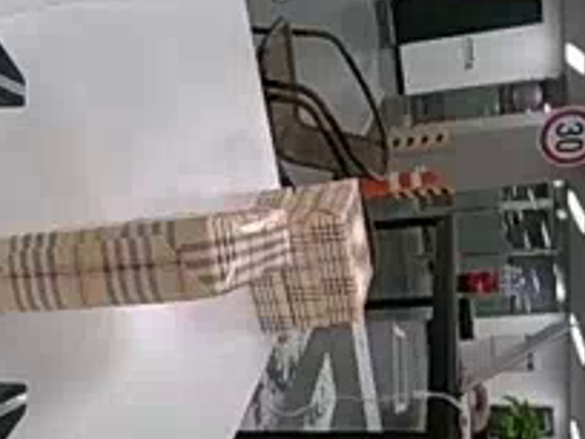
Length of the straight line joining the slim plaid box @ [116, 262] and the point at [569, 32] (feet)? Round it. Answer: 26 feet
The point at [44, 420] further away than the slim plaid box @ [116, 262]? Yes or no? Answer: yes
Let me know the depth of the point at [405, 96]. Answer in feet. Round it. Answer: 26 feet
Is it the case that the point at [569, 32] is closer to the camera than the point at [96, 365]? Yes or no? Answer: no
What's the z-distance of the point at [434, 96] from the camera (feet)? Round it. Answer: 25 feet
